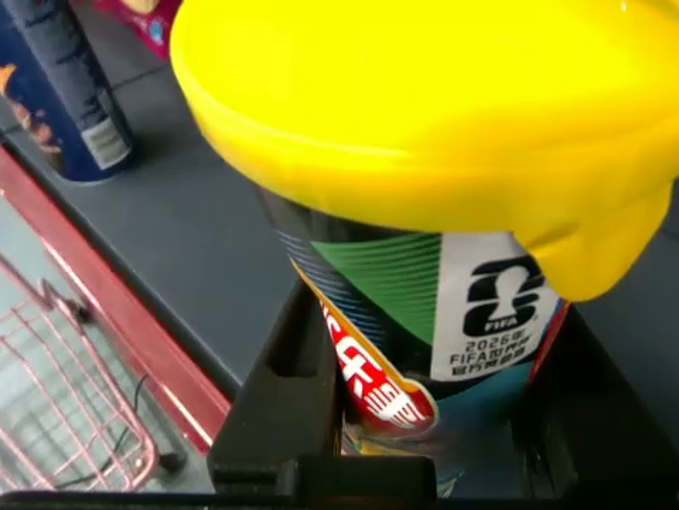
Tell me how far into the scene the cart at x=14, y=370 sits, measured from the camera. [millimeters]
~1310mm
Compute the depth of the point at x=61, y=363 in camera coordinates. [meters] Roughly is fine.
~1.31m
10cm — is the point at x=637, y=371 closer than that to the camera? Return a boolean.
false
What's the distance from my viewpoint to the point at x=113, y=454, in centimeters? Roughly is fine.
~118cm
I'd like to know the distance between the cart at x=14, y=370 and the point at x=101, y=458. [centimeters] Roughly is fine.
~36cm
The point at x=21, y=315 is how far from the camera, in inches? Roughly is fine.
~53in
